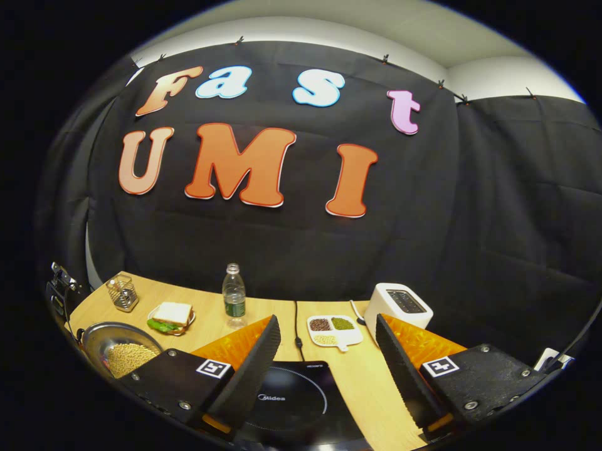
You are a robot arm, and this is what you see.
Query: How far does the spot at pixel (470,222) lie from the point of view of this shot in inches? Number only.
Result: 27
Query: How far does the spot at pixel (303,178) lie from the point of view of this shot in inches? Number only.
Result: 25
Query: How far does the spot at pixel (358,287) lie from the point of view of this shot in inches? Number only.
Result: 28
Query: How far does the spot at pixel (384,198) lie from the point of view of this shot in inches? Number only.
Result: 27
